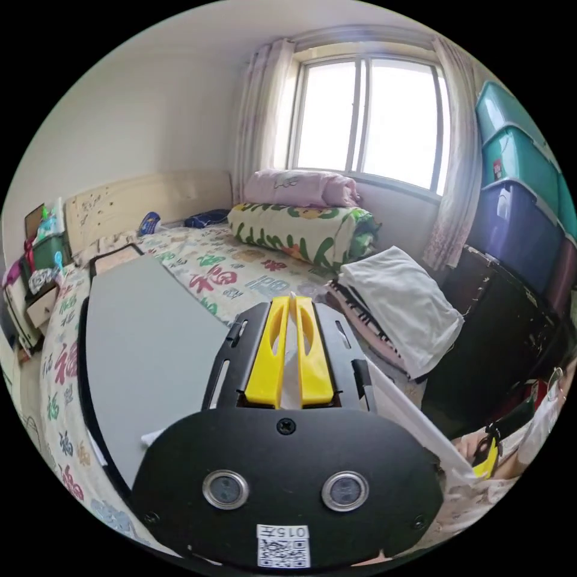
### How far off is the surface at (305,274) from the surface at (400,175)?
1.53 meters

### For the log: distance between the surface at (219,184) and the surface at (396,220)?
2.61 meters

### Which is farther out, the surface at (396,220) or the surface at (344,152)?
the surface at (344,152)

### What's the depth to the surface at (400,175)?
1.25 meters

### does the surface at (305,274) exceed 2 meters in distance from the camera
Answer yes or no.
no

### Give me the range from the camera to the surface at (219,184).
2.25 meters

### For this image, is the surface at (368,247) less than 0.7 meters away from the camera? Answer yes or no.
no

